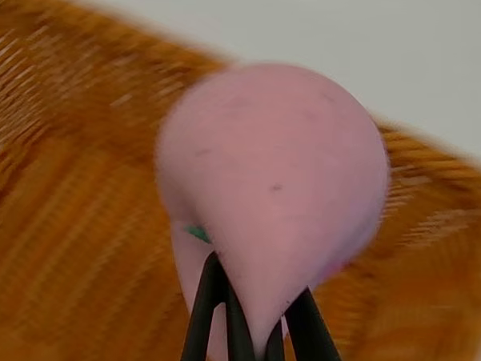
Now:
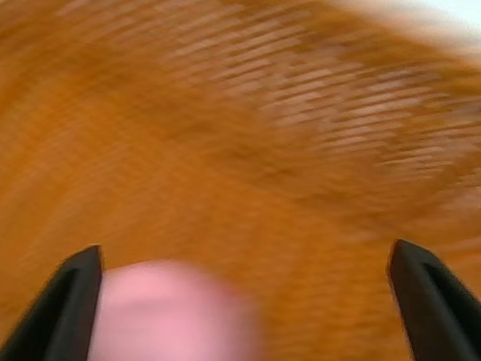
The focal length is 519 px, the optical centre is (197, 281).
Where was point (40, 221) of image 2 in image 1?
[85, 272]
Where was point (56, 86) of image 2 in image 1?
[99, 163]
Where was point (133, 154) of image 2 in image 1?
[160, 216]
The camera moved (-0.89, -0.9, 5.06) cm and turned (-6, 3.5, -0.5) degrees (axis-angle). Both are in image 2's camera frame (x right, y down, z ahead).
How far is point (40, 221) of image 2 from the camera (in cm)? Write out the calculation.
In image 1: (85, 272)
Lens distortion: small
Corrected for the turn = (85, 272) rotated by (6, -3.5, 0.5) degrees = (51, 216)
Disparity in x = 51 - 40 = 11 px
Pixels from centre = 51 - 197 = -146 px
Depth = (focal length × move right - pixels from centre × move ahead) / disparity = (519 × (-0.89) - (-146) × 5.06) / 11 = (-461.91 - (-738.76)) / 11 = 276.85 / 11 = 25.2 cm
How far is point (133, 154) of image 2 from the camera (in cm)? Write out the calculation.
In image 1: (160, 216)
Lens distortion: small
Corrected for the turn = (160, 216) rotated by (6, -3.5, 0.5) degrees = (128, 159)
Disparity in x = 128 - 133 = -5 px, too small to triangulate
Depth ≈ 25.5 cm
